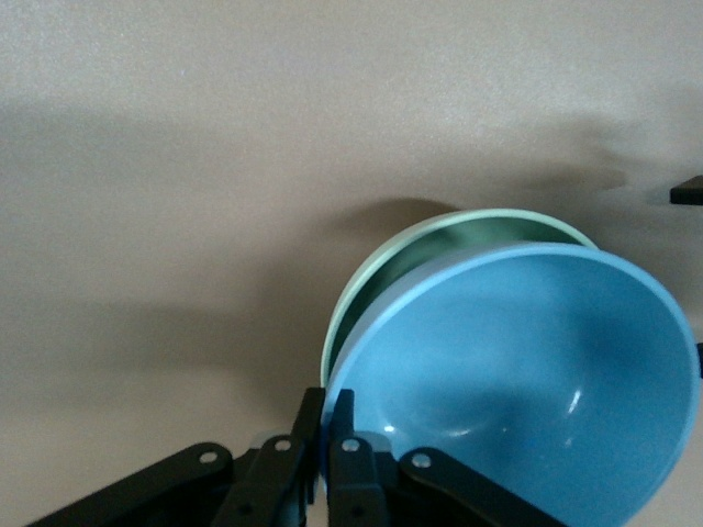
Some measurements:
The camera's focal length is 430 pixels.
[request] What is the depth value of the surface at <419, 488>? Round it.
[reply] ~4 inches
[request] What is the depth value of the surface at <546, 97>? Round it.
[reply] ~8 inches
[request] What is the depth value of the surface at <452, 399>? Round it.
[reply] ~8 inches
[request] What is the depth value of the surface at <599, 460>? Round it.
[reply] ~7 inches
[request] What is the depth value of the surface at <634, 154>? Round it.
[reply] ~8 inches
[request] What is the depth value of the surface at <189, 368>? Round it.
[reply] ~9 inches
